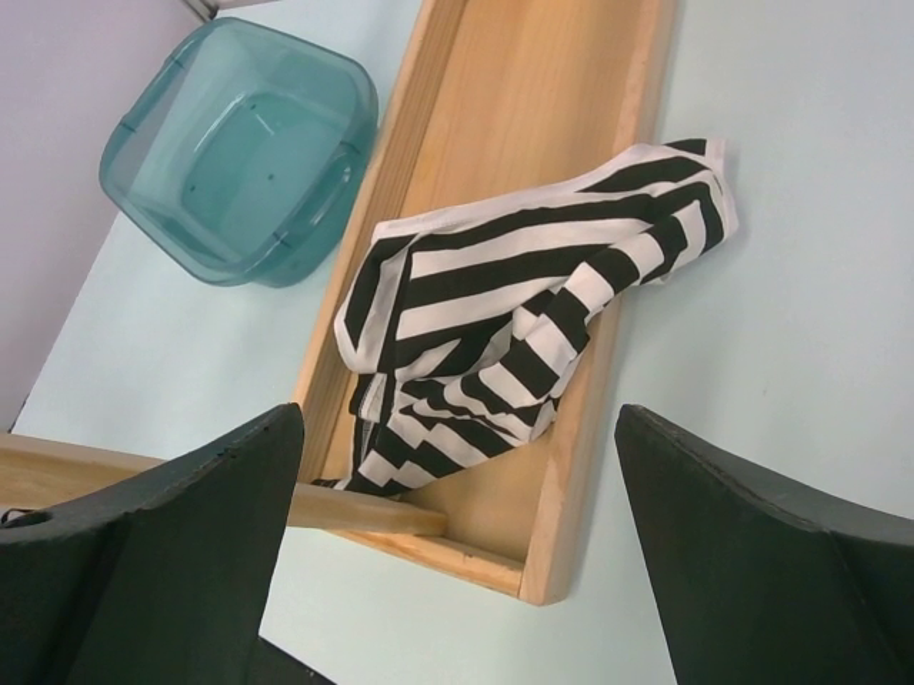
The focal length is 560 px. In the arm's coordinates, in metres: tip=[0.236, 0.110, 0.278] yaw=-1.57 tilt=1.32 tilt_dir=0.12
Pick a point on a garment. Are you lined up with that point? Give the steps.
Garment: pixel (467, 310)
Where the gripper would land if lowered straight down: (626, 512)
Offset right in the image ≈ -0.071 m
Offset up in the image ≈ 0.120 m
Image right, in the arm's axes = (cos(yaw), sin(yaw)) = (cos(-1.57), sin(-1.57)) = (0.001, -1.000)
Image up, in the arm's axes = (-sin(yaw), cos(yaw)) = (1.000, 0.001)
Move = offset right × image right + offset up × image up = -0.071 × (0.001, -1.000) + 0.120 × (1.000, 0.001) = (0.120, 0.071) m
Target = tip + move = (0.236, 0.110) + (0.120, 0.071) = (0.356, 0.181) m
Distance to move = √(0.120² + 0.071²) = 0.139 m
Lined up (within 0.02 m)? 0.139 ≥ 0.02, so no
